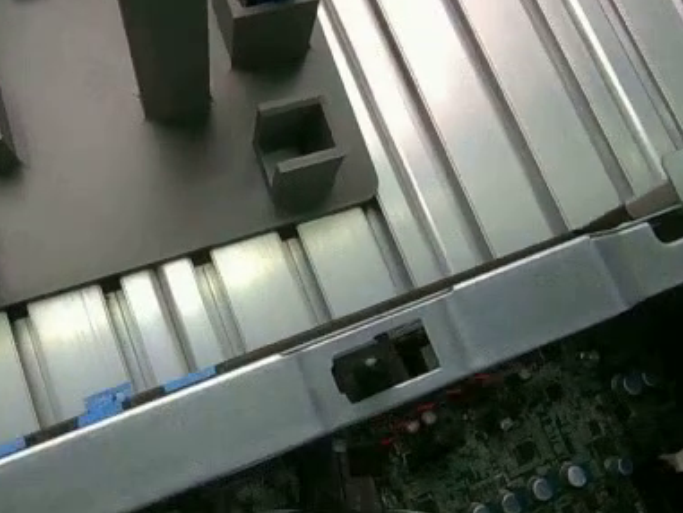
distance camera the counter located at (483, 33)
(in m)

approx. 0.356 m

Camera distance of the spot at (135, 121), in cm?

approx. 31.6 cm

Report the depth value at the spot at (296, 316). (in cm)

approx. 30.7 cm

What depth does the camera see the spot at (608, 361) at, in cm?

approx. 30.2 cm

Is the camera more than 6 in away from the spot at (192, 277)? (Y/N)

Y

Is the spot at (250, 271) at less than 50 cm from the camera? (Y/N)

Y

